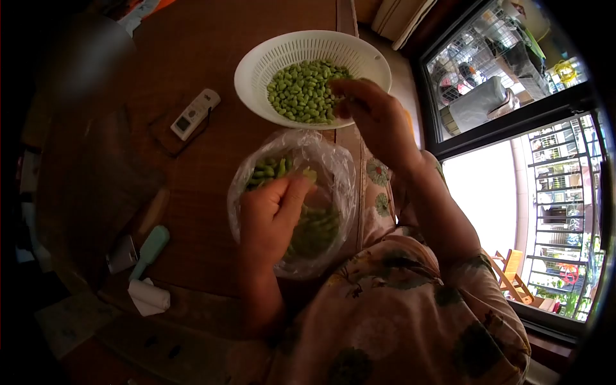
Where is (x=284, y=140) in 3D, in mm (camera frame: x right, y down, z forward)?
(-47, -104, 305)

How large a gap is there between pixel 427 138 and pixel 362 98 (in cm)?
106.6

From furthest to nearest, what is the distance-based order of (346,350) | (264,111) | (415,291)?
(264,111)
(415,291)
(346,350)

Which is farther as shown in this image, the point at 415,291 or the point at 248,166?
the point at 248,166

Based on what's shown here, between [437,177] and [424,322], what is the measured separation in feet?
0.581

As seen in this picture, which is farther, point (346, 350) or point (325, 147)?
point (325, 147)

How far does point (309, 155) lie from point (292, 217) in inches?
7.27

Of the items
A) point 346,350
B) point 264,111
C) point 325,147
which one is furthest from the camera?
point 325,147

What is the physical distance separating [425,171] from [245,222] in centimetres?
21.4

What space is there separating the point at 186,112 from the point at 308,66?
0.284 meters

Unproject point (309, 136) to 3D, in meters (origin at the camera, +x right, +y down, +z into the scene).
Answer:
(-0.008, -0.114, 0.317)

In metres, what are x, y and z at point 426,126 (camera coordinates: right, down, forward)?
(0.698, -0.485, 1.004)

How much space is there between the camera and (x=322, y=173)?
37.4 cm

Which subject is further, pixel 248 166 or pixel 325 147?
pixel 325 147

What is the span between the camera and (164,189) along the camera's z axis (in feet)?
1.055

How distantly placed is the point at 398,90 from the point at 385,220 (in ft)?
3.086

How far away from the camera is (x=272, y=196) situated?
0.675 feet

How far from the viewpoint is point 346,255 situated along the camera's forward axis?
1.168 feet

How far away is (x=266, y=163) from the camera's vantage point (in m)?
0.351

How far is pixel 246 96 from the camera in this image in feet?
0.896

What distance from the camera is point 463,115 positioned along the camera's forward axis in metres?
0.905

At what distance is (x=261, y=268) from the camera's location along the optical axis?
0.206 m

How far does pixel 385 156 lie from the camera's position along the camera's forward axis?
20.8 cm
